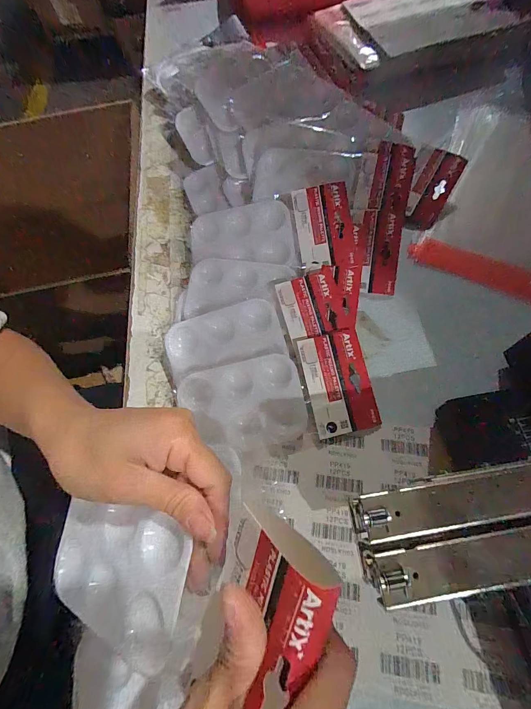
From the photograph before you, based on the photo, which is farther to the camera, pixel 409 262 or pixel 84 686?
pixel 409 262

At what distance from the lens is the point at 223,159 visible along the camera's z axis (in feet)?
1.44

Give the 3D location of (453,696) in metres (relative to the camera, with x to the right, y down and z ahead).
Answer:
(0.139, 0.249, 0.233)

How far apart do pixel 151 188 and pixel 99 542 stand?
470 millimetres

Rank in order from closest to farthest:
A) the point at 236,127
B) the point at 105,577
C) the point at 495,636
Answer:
1. the point at 105,577
2. the point at 495,636
3. the point at 236,127

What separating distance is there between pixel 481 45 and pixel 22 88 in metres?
0.72

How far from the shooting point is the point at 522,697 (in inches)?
8.68

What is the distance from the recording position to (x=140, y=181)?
502 mm

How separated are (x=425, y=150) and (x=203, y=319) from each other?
0.37m

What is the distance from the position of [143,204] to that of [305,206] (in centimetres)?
26.6

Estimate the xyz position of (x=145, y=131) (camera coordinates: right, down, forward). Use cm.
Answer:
(-20.4, -38.4, 54.5)

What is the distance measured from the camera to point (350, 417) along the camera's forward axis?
0.31m

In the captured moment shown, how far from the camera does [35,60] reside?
1.704 ft

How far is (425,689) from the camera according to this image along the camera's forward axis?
9.30 inches

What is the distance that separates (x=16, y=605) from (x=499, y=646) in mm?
372

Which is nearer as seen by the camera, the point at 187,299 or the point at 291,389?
the point at 291,389

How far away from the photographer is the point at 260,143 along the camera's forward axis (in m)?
0.41

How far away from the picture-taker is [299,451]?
0.31 metres

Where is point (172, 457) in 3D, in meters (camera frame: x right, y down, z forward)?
(-0.051, 0.057, 0.183)

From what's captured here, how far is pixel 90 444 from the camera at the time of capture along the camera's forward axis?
0.18m

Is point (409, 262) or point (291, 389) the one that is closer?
point (291, 389)

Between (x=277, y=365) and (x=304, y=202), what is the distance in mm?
197

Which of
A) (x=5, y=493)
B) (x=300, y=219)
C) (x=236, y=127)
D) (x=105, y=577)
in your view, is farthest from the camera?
(x=236, y=127)
